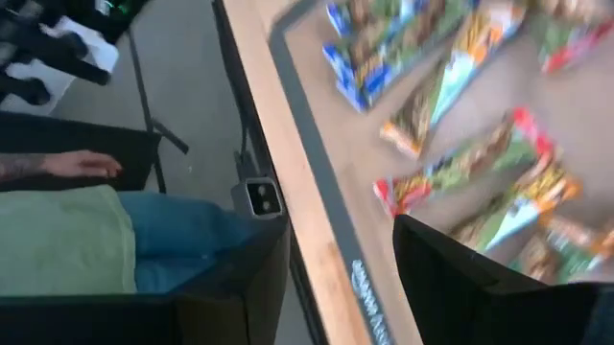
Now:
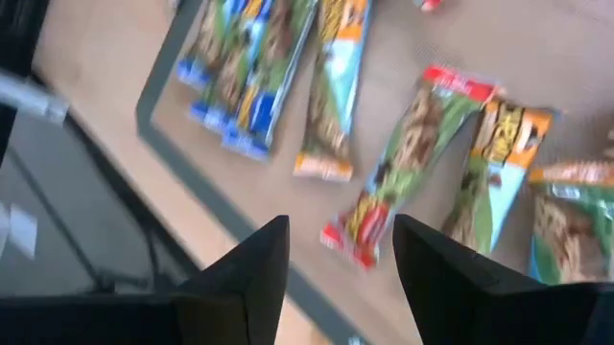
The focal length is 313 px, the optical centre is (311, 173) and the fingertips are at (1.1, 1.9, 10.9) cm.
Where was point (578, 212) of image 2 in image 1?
[556, 256]
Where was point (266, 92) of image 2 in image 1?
[388, 63]
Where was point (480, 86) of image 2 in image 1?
[545, 143]
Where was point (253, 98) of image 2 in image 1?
[376, 63]
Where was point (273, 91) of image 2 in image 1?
[394, 66]
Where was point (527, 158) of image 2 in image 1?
[546, 207]
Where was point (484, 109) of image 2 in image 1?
[538, 160]
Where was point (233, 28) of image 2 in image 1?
out of view
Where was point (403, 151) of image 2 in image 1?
[465, 159]
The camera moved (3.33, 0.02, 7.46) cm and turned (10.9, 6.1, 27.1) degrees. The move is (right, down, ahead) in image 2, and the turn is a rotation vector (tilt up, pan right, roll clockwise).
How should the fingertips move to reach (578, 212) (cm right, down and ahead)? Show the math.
Match in image 1: (556, 256)
Lens distortion: small
With the camera's turn undone = (556, 256) rotated by (-10.9, -6.1, -27.1) degrees = (537, 200)
Disparity in x = 537 - 578 = -41 px
Pixels from centre = 537 - 311 = 226 px
Depth = (focal length * move right - pixels from centre * move ahead) / disparity = (313 * 3.33 - 226 * 7.46) / (-41) = (1042.29 - 1685.96) / (-41) = -643.67 / (-41) = 15.7 cm
Right of the camera ≈ 13.6 cm
Down from the camera ≈ 2.0 cm
From the fingertips = (right, down, depth) - fingertips = (13.6, 2.0, 15.7) - (1.1, 1.9, 10.9) = (12.5, 0.1, 4.8) cm
If I closed now, would that point be between the fingertips? no
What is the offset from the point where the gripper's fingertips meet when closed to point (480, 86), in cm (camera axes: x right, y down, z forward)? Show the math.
Match in image 1: (545, 143)
Lens distortion: small, but there's too little parallax to triangulate reliably
Depth by eye ≈ 17.4 cm
Right of the camera = (x - centre x) * depth / focal length = (480 - 311) * 17.4 / 313 = 9.4 cm
Down from the camera = (y - centre y) * depth / focal length = (86 - 173) * 17.4 / 313 = -4.8 cm
From the fingertips = (right, down, depth) - fingertips = (9.4, -4.8, 17.4) - (1.1, 1.9, 10.9) = (8.3, -6.7, 6.5) cm
If I closed now, would that point be between the fingertips? no
